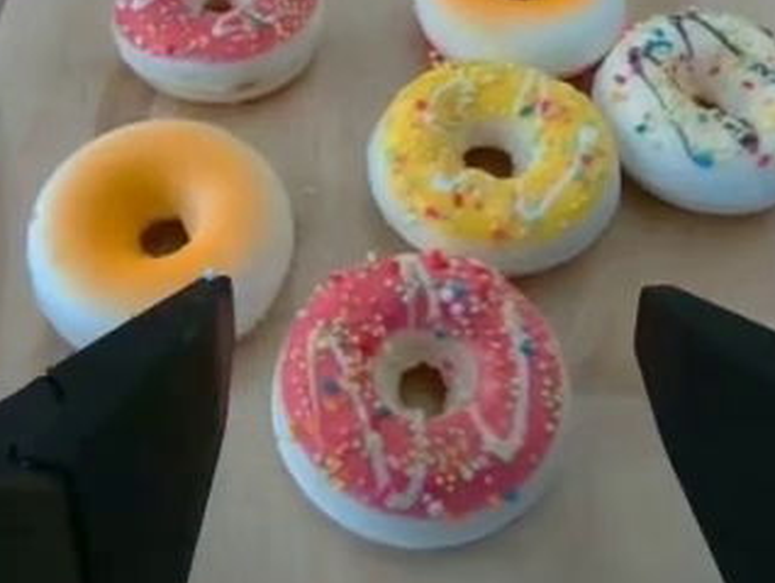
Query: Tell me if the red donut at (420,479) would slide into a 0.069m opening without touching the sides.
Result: yep
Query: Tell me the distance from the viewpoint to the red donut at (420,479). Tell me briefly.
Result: Maybe 0.12m.
